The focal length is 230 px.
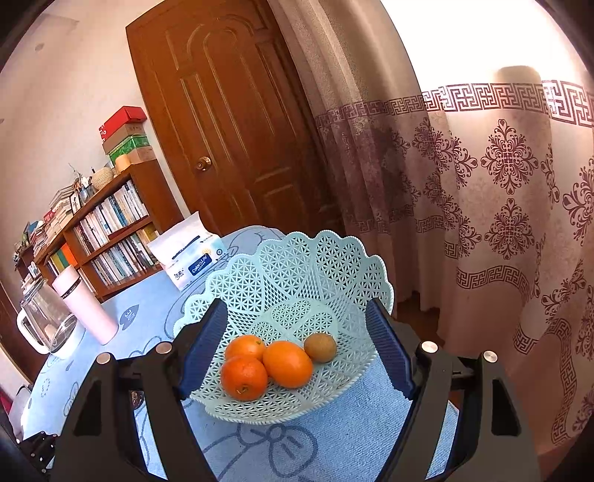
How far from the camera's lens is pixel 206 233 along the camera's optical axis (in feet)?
1.429

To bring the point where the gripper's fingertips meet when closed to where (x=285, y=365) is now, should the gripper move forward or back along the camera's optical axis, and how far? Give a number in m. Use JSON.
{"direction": "forward", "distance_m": 0.029}

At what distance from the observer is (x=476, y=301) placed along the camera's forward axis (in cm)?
42.9

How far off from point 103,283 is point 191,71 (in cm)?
144.2

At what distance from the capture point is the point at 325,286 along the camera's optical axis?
0.253 m

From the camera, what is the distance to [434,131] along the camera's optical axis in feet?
1.347

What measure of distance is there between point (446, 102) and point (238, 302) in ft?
1.539

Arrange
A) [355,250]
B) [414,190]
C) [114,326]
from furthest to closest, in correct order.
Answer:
[414,190] → [114,326] → [355,250]

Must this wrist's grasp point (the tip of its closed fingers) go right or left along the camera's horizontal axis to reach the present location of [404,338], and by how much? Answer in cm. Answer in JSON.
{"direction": "right", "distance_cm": 4.1}

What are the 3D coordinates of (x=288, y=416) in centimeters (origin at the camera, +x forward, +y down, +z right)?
(11.0, 10.6, -0.4)

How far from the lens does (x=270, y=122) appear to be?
99.7 centimetres

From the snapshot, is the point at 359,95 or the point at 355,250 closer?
the point at 355,250

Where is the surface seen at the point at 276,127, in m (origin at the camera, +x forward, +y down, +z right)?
(1.010, -0.564, -0.088)

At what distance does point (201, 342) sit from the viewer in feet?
0.265

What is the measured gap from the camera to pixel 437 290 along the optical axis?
0.792 m

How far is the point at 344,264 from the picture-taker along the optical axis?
237 millimetres

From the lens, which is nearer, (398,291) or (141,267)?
(398,291)

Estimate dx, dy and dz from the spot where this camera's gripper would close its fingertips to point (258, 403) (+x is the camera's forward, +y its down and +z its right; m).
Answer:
(0.017, 0.091, -0.030)

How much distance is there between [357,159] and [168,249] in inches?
24.02

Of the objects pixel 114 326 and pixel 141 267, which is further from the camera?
pixel 141 267

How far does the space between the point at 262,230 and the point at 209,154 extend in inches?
30.53

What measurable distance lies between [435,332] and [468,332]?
295mm

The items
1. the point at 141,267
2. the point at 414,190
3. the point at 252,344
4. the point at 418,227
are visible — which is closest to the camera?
the point at 252,344

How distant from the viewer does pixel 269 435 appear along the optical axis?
0.134 m

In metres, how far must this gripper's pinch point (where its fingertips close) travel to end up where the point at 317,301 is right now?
0.125

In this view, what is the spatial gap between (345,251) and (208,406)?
19.5 centimetres

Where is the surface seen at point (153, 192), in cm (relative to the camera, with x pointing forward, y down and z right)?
(94.8, -24.8, -69.1)
